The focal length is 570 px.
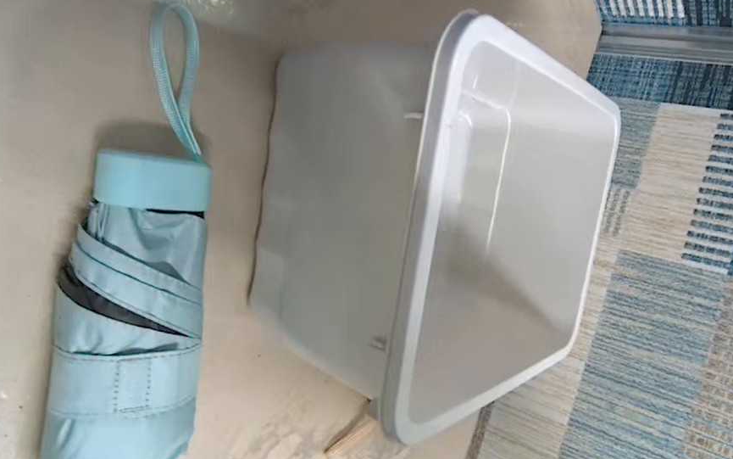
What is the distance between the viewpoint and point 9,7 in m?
0.273

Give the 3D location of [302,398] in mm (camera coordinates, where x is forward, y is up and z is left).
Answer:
(453, -123, 46)

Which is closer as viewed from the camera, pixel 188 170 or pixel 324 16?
pixel 188 170

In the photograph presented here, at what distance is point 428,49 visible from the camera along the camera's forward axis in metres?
0.276

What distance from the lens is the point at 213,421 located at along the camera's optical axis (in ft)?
1.282

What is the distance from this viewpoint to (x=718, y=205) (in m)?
0.685

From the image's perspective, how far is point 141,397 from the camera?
1.004ft

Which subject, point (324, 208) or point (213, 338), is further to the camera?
point (213, 338)

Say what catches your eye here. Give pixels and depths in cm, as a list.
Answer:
- teal umbrella (130, 325): 29.9 cm
- light grey storage box (424, 262): 27.4 cm

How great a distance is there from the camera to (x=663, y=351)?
2.207 feet

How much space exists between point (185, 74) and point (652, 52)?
71.2 centimetres

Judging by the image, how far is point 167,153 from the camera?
334mm

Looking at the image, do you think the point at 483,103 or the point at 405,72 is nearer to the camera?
the point at 405,72

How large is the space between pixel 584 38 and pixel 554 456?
0.534 m

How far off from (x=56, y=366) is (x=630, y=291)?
2.156 ft

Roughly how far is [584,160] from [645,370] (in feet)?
1.117

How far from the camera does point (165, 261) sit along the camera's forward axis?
0.311m

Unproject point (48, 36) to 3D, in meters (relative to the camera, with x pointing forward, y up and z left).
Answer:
(0.285, 0.077, 0.133)
